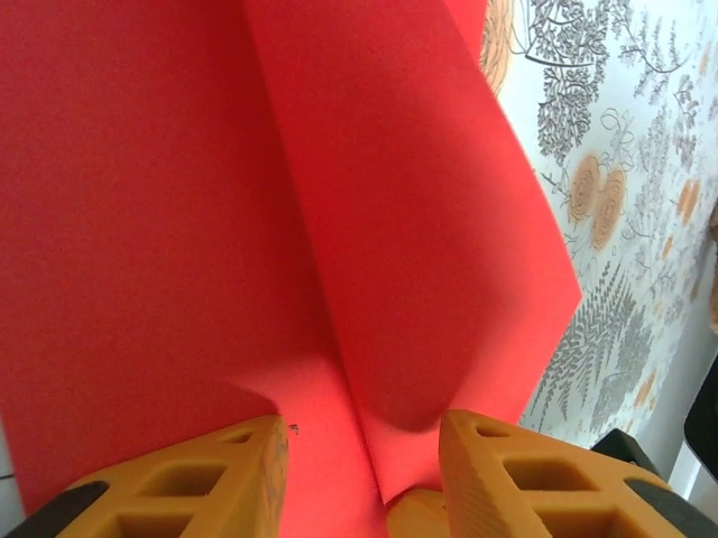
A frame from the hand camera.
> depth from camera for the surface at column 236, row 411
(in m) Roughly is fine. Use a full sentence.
The distance between the camera and the surface at column 236, row 411 comes out to 0.08m.
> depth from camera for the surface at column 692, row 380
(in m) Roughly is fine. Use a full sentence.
The distance between the camera and the surface at column 692, row 380 comes out to 0.60m.
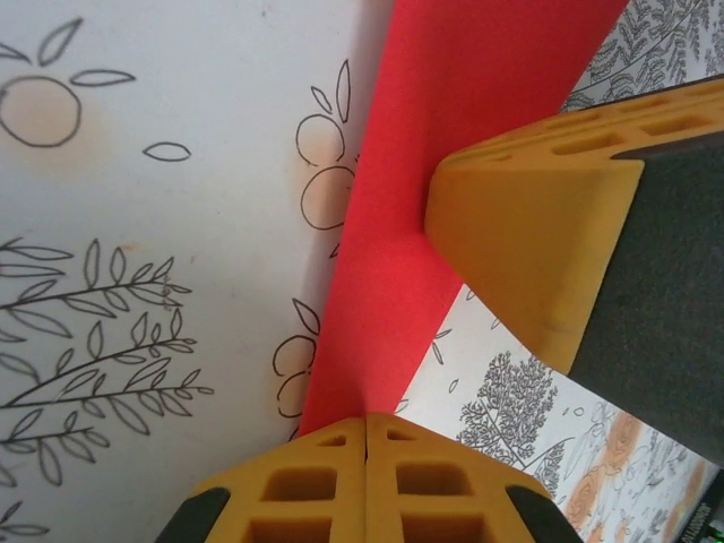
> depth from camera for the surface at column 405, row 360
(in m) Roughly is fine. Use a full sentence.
The distance between the camera and the surface at column 405, row 360 comes out to 0.10m.
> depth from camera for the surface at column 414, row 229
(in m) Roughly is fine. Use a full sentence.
The distance between the camera and the surface at column 414, row 229 comes out to 0.09m.
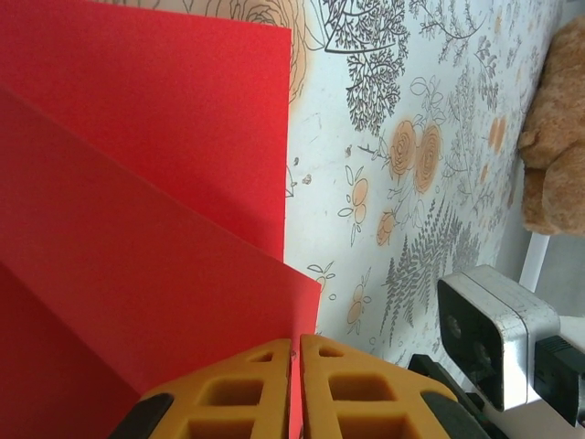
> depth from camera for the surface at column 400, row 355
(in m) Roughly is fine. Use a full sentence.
The distance between the camera and the surface at column 400, row 355 comes out to 0.26m.
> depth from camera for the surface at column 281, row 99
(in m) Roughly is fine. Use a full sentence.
The distance between the camera and the surface at column 281, row 99 comes out to 0.09m.
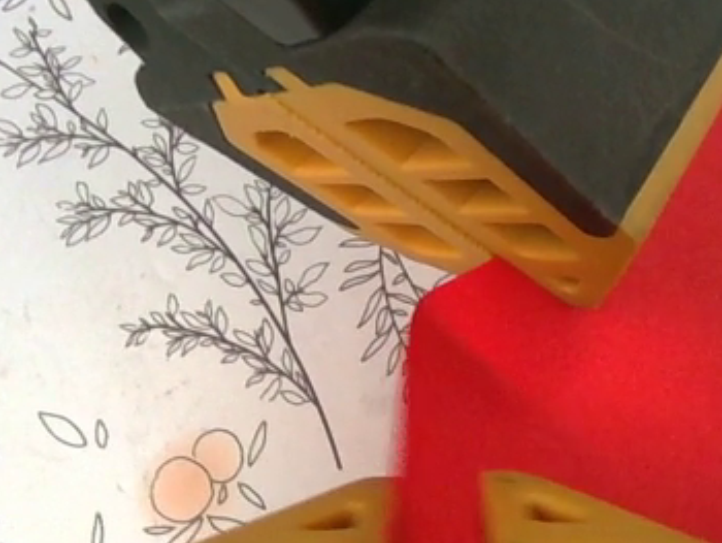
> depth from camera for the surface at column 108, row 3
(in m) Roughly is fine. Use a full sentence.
The distance between the camera and the surface at column 108, row 3 comes out to 0.09m.
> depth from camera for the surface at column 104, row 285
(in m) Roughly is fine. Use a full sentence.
The distance between the camera and the surface at column 104, row 285 comes out to 0.15m.
